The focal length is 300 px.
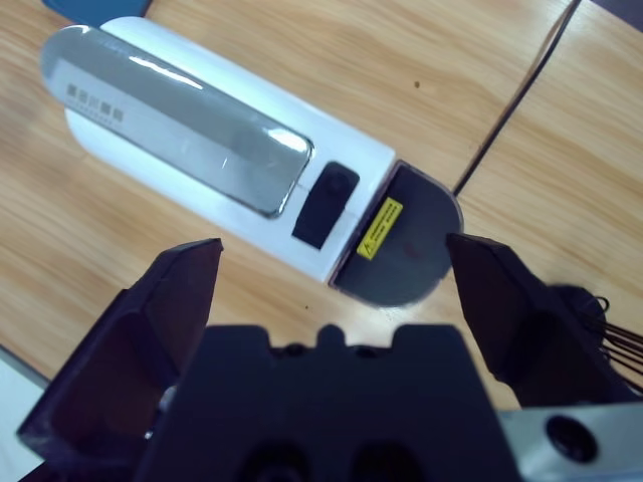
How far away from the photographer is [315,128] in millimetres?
167

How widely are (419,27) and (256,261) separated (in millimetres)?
348

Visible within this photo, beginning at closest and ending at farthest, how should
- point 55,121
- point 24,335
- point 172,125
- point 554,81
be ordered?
point 172,125
point 554,81
point 55,121
point 24,335

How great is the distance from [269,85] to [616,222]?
16.61 inches

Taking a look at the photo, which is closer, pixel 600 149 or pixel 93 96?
pixel 93 96

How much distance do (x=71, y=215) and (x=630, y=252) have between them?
2.398ft

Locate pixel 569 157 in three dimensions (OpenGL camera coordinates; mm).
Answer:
(283, 116, -349)

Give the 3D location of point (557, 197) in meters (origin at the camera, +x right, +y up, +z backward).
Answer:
(0.272, 0.069, -0.355)

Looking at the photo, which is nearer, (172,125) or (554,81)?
(172,125)

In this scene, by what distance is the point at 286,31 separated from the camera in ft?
1.197

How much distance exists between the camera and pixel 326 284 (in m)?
0.391

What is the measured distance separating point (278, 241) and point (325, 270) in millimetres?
32

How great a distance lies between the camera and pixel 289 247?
175 mm

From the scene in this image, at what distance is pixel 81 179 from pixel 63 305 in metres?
0.186

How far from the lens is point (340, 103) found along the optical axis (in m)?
0.368

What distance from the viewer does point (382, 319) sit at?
38.9cm

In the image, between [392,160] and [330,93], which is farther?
[330,93]

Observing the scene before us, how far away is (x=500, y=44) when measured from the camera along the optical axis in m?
0.344

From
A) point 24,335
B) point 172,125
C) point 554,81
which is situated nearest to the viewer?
point 172,125

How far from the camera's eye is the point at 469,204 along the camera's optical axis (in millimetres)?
365

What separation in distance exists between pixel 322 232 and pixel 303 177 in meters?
0.031

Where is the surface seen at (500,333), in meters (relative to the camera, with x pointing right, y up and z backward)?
(0.048, -0.022, -0.084)

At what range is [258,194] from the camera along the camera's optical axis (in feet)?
0.547
